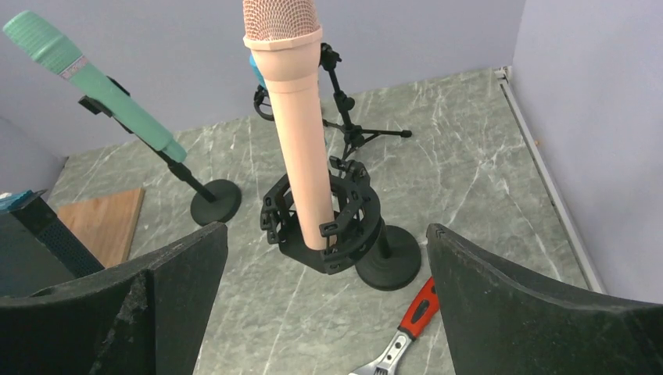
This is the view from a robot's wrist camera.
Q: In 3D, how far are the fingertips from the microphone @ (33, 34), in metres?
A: About 0.431 metres
